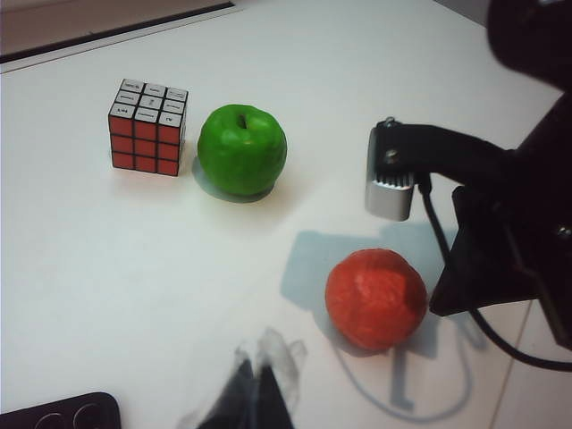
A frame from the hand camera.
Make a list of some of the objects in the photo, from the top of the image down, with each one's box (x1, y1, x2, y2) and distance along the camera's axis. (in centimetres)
Rubik's cube: [108, 80, 188, 176], 33.6 cm
green apple: [198, 105, 287, 196], 33.8 cm
red ball: [325, 248, 427, 350], 27.1 cm

